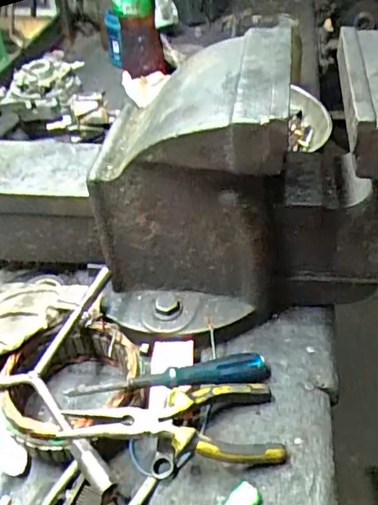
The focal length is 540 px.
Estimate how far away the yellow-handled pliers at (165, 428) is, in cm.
47.3
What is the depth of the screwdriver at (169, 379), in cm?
50.2
